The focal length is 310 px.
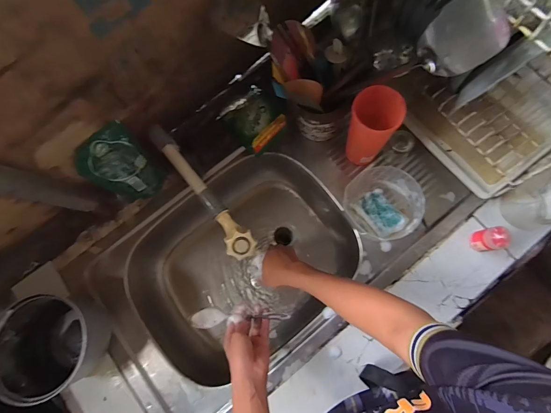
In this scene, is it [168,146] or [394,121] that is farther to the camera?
[168,146]

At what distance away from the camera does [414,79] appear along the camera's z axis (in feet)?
2.020

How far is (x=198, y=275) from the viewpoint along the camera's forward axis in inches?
30.63

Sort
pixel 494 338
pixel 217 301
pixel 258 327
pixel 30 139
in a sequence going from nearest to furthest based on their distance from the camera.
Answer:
pixel 30 139, pixel 258 327, pixel 217 301, pixel 494 338

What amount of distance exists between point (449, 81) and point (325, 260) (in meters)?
0.471

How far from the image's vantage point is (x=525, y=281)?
85.7cm

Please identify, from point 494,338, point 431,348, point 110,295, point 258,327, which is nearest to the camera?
point 431,348

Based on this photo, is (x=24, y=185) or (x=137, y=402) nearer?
(x=24, y=185)

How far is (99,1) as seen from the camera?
0.396 meters

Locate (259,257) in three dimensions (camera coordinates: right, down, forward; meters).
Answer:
(-0.029, 0.101, 0.622)

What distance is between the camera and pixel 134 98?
0.560 metres

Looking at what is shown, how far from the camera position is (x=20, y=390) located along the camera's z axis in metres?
0.579

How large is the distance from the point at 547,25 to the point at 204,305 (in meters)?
0.783

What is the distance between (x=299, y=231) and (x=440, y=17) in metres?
0.528

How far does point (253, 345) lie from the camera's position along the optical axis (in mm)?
541

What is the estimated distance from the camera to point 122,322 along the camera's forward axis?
668mm

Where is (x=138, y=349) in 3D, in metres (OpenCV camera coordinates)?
(-0.271, 0.287, 0.654)

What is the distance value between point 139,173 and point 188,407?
0.469 meters

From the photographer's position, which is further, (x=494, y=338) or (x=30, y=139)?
(x=494, y=338)

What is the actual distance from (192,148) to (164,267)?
0.294m

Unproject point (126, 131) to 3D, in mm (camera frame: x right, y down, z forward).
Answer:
(-272, -138, 605)

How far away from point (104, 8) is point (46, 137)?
8.84 inches

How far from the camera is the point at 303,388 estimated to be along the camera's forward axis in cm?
59.1
